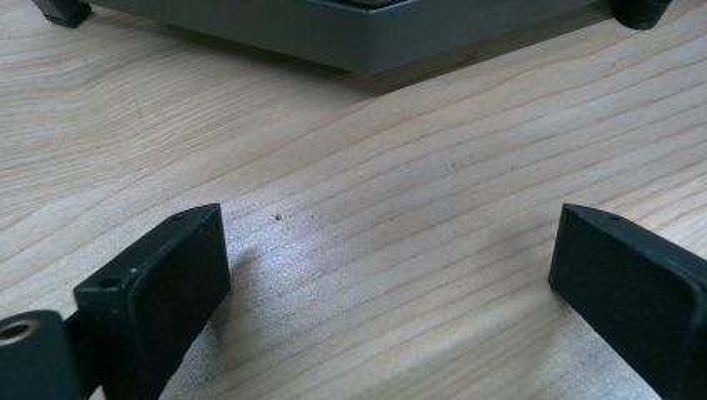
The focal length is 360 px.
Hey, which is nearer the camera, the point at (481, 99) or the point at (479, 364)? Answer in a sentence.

Depth-wise, of the point at (481, 99) and the point at (479, 364), the nearer is the point at (479, 364).

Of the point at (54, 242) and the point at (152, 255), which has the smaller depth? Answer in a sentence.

Looking at the point at (54, 242) and the point at (152, 255), what sits nearer the lens is the point at (152, 255).

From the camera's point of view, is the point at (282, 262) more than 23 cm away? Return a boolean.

False

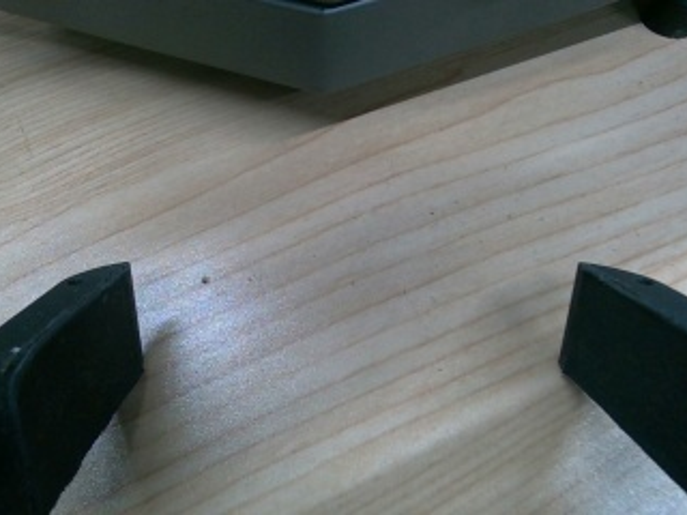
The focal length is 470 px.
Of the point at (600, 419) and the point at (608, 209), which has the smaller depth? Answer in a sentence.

Looking at the point at (600, 419) and the point at (608, 209), what sits nearer the lens is the point at (600, 419).

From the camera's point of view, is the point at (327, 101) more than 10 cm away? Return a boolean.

True

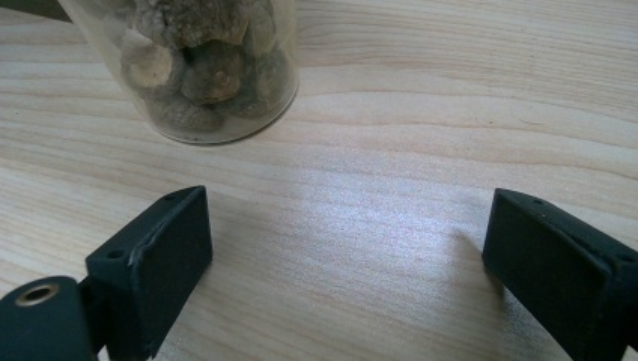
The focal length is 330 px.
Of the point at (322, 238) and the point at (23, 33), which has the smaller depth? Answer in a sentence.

Looking at the point at (322, 238) and the point at (23, 33), what sits nearer the lens is the point at (322, 238).

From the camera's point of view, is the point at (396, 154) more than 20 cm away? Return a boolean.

False

